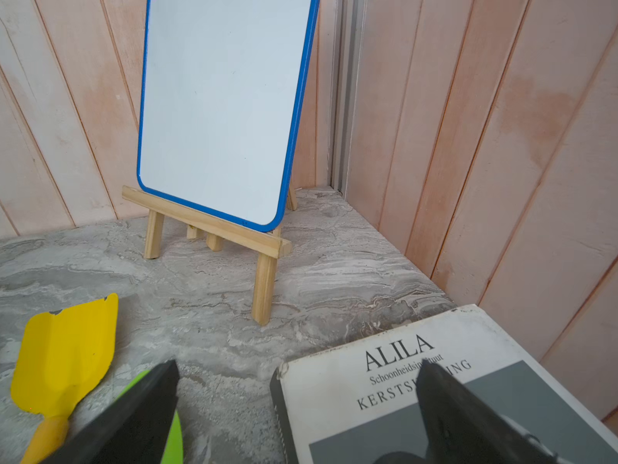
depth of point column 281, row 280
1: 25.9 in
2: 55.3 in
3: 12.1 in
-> 3: 12.1 in
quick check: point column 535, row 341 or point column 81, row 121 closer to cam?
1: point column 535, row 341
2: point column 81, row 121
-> 1: point column 535, row 341
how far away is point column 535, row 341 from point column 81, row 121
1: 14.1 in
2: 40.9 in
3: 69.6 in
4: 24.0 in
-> 4: 24.0 in
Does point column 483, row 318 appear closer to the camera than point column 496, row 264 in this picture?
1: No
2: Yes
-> 2: Yes
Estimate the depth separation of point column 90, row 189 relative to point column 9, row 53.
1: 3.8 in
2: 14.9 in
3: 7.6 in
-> 1: 3.8 in
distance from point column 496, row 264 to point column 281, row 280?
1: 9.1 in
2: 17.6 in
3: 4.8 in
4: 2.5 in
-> 1: 9.1 in
